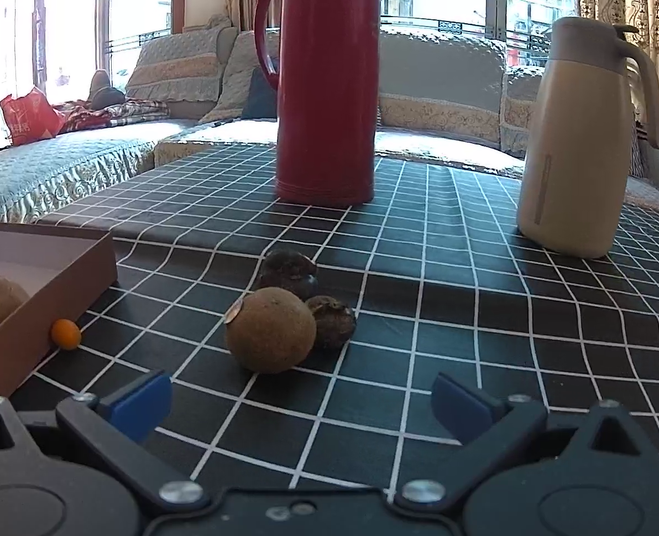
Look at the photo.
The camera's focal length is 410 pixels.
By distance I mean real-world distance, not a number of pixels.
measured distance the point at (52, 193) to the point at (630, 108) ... 56.7 inches
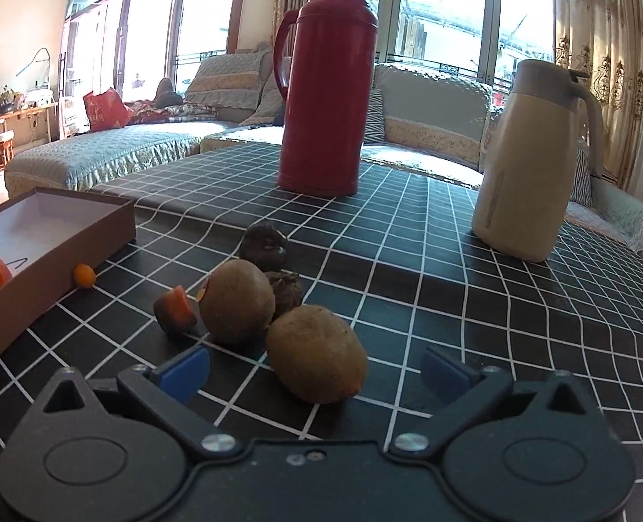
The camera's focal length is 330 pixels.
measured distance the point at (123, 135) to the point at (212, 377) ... 59.4 inches
